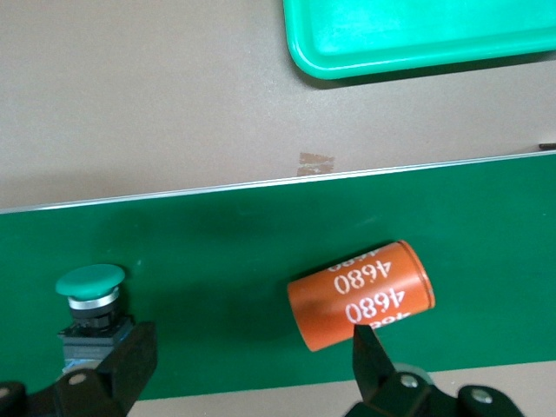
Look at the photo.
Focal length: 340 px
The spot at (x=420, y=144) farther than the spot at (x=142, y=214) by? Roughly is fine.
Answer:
0.06 m
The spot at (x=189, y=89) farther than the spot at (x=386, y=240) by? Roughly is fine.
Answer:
0.05 m
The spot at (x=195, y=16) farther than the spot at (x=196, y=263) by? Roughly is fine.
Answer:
0.04 m
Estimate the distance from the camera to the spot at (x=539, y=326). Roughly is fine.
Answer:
0.23 m
